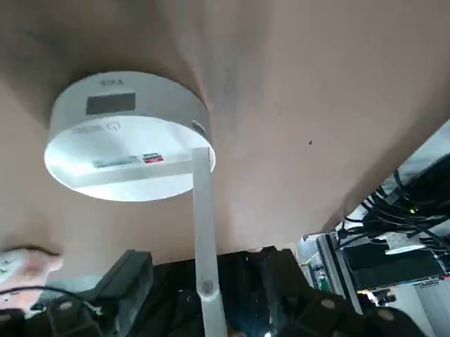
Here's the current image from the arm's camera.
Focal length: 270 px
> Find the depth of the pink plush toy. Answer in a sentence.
The scene depth at the pink plush toy is 38.2 centimetres.
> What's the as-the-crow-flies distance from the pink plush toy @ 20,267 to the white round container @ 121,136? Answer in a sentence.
From the pink plush toy @ 20,267 to the white round container @ 121,136 it is 35.0 centimetres.
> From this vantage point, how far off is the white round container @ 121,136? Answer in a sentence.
Relative to the camera, the white round container @ 121,136 sits at a depth of 16.8 centimetres.
